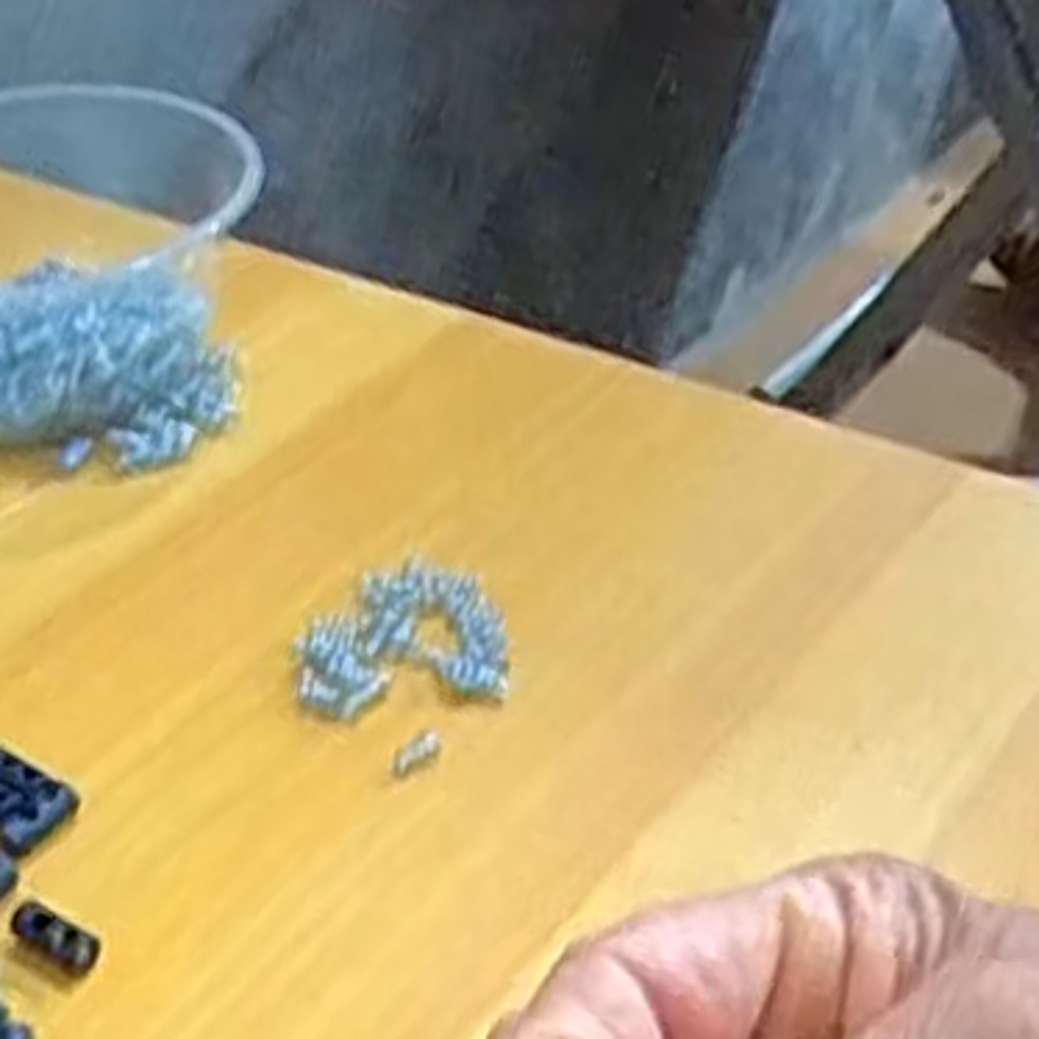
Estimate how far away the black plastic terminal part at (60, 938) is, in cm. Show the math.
Edges: (12, 912), (96, 964)
Physical size ≈ 1.9 cm
Size in pixels = √((96 - 12)² + (964 - 912)²) = 99 px
Focal length ≈ 1800 px
Distance = focal length · physical size / size in pixels = 1800 · 1.9 / 99 = 34.5 cm
